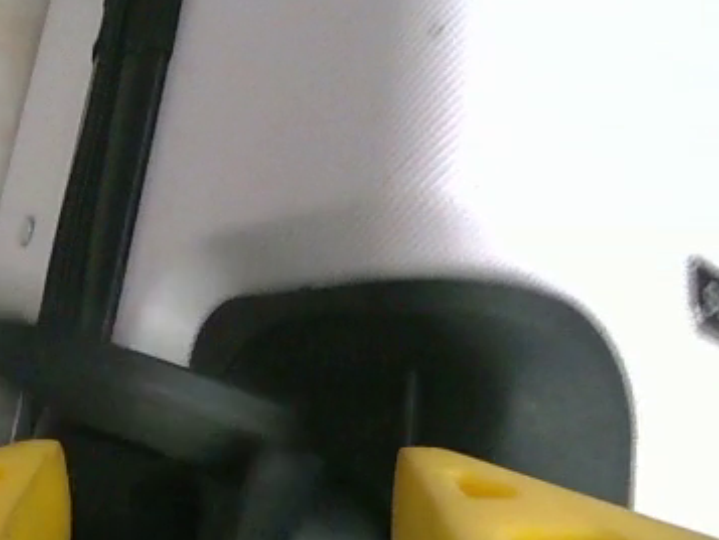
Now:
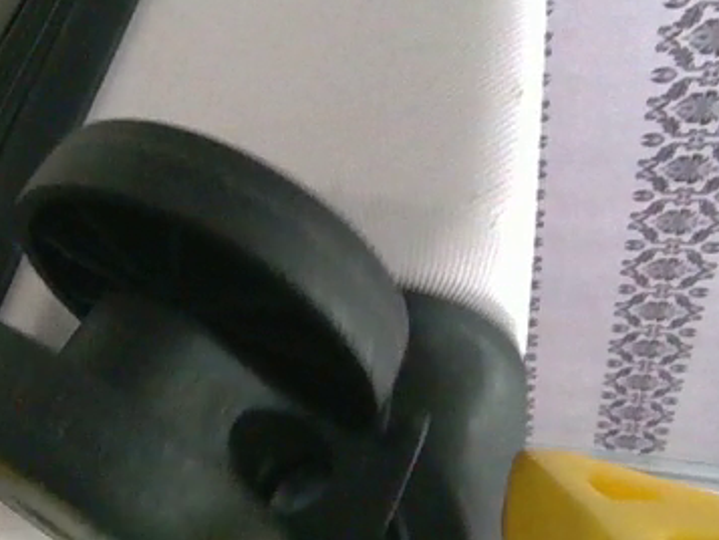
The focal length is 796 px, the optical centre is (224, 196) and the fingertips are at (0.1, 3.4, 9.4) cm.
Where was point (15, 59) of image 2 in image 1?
[83, 173]
